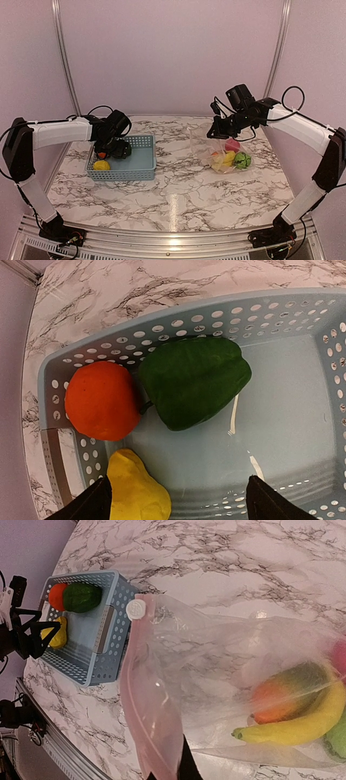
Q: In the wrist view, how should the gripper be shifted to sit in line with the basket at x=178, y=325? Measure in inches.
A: Right 0.0in; up 3.1in
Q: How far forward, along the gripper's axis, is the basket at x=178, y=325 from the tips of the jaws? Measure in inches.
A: 3.0in
